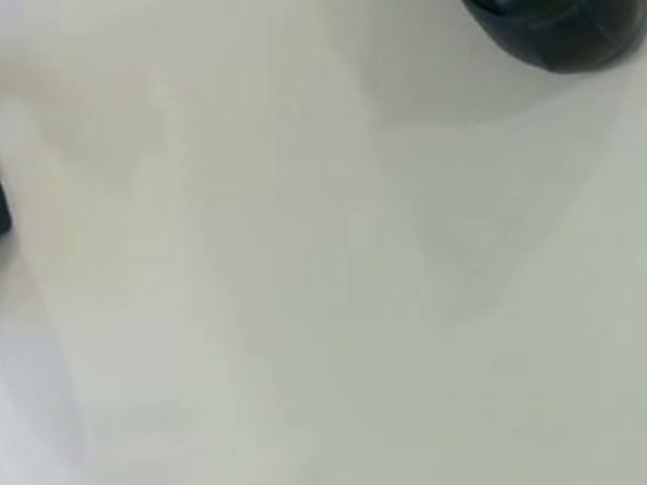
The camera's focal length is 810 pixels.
**Question:** So how far away from us is pixel (x=214, y=483) in this picture, in centimetres? Tell me briefly.
**Answer:** About 50.1 centimeters from the camera.

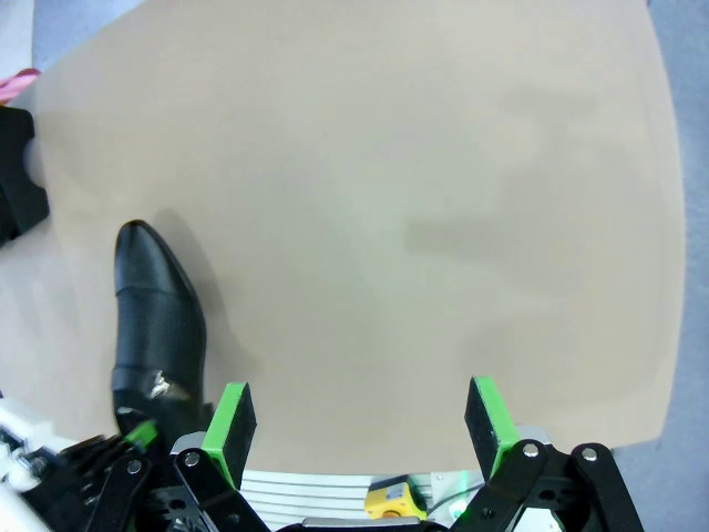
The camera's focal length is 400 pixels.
**Question:** So how far away from us is pixel (x=665, y=249) in this picture, in centimetres? Tell me briefly.
**Answer:** About 30.0 centimeters from the camera.

